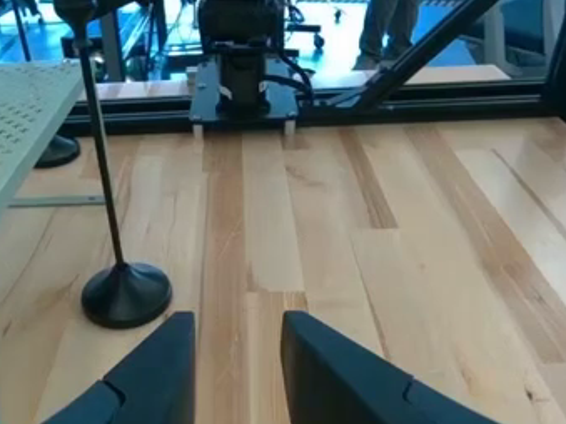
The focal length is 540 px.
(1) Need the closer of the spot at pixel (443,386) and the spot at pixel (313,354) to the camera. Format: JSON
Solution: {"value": "spot at pixel (313,354)"}
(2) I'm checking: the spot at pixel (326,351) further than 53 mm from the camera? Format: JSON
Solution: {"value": true}
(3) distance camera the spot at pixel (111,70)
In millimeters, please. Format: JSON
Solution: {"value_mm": 1852}
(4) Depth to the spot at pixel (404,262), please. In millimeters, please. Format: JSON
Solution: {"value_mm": 466}
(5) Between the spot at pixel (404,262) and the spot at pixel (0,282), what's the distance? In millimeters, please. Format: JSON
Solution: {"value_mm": 341}
